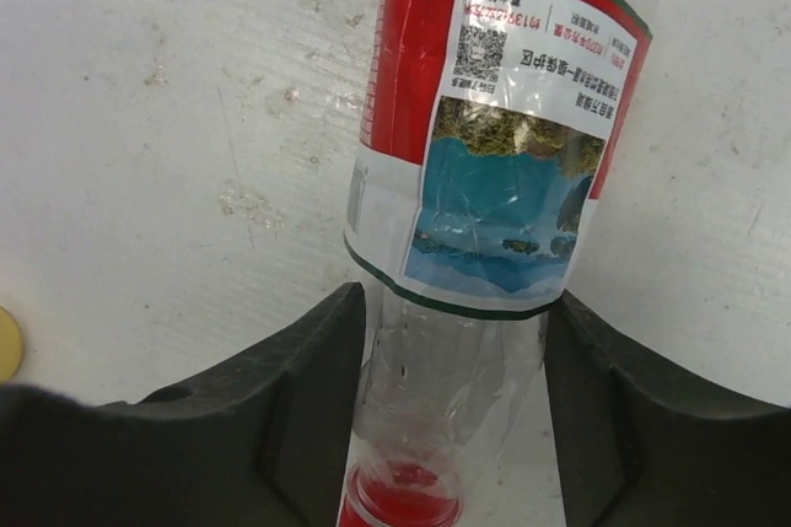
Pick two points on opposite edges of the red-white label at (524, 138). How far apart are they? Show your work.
True span ≈ 4.8 cm
Opposite edges: (364, 112), (611, 153)
Span in pixels = √((611 - 364)² + (153 - 112)²) = 250 px
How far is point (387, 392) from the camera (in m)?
0.14
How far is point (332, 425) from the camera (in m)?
0.11
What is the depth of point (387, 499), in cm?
14.2
